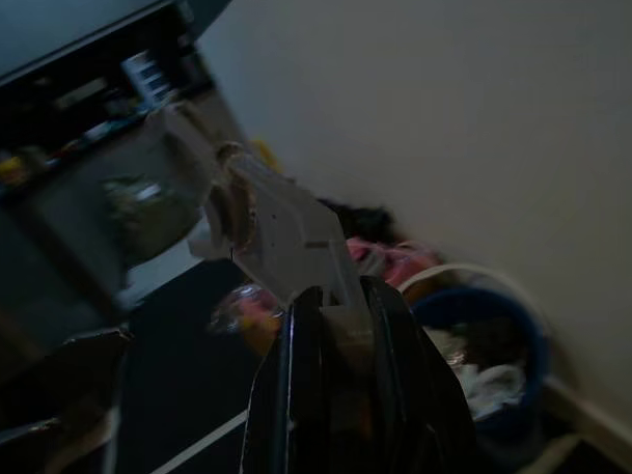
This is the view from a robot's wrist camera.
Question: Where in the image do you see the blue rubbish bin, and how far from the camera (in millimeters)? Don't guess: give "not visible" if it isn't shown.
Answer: column 486, row 344, 829 mm

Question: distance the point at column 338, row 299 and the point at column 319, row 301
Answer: Approximately 5 mm.

